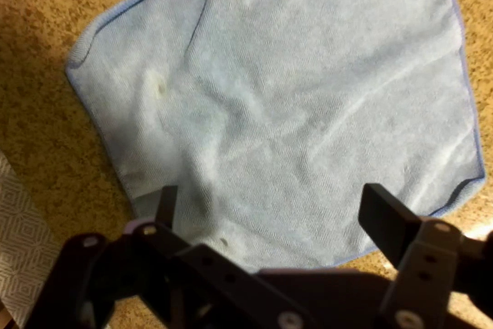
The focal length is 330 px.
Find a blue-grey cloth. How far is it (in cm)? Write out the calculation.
Location: (280, 114)
Endpoints: (102, 135), (479, 135)
Size in pixels = 479 - 102 = 377 px
Real size ~ 41.7 cm
Distance from the camera = focal length * real size / size in pixels = 330 * 41.7 / 377 = 36.5 cm
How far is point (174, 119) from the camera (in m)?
0.361
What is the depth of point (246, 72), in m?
0.351
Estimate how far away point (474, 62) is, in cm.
35.6
